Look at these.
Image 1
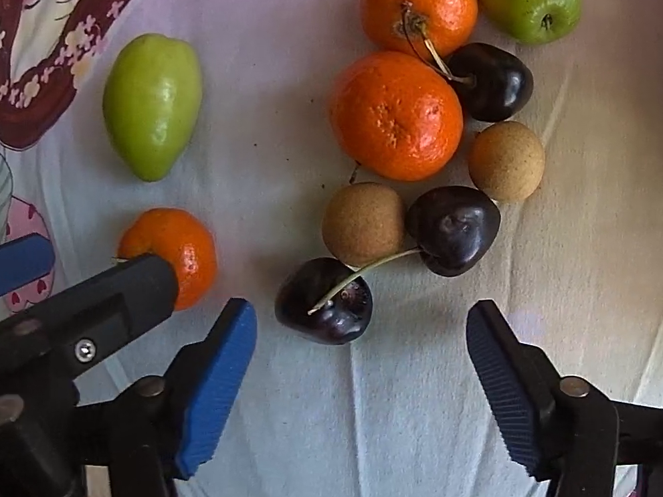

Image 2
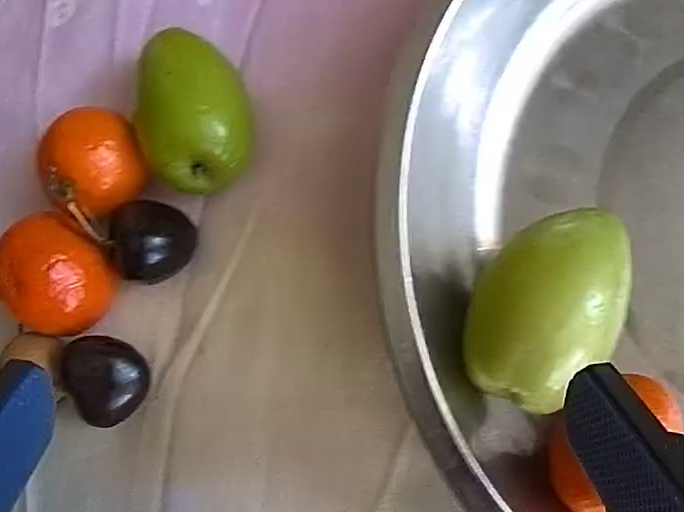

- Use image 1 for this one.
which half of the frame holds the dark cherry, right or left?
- Right
